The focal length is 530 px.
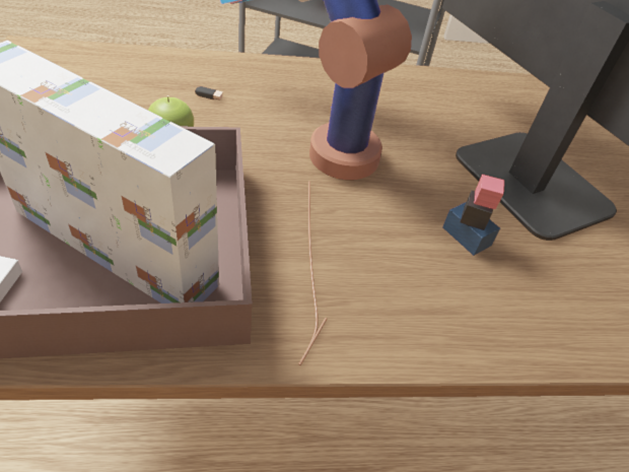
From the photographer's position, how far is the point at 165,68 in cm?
95.9

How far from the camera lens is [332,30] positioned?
667 mm

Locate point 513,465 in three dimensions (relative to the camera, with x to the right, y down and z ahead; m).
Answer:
(0.535, 0.615, 1.425)

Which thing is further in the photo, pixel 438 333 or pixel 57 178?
pixel 438 333

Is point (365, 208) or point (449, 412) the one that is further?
point (449, 412)

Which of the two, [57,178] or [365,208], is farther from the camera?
[365,208]

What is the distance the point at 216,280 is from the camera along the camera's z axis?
2.047 ft

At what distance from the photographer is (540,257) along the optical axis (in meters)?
0.73

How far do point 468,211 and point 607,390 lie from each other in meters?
0.26

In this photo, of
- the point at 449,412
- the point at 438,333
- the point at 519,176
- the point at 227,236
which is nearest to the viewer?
the point at 438,333

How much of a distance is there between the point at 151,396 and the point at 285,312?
0.561 ft

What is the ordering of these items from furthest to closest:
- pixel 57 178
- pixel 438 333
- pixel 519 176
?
pixel 519 176
pixel 438 333
pixel 57 178

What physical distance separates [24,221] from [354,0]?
1.628 feet

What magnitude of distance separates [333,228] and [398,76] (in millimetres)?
448

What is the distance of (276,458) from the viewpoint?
4.497ft

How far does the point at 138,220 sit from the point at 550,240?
0.56 meters

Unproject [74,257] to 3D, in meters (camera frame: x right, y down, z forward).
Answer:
(-0.289, 0.026, 0.643)

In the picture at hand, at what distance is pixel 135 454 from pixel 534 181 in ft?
3.74

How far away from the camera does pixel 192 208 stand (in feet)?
1.65

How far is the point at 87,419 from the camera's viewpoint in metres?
1.39

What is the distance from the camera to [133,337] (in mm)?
552

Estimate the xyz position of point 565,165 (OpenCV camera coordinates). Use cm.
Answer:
(41.3, -11.5, 87.2)

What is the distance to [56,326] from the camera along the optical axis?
1.707 ft
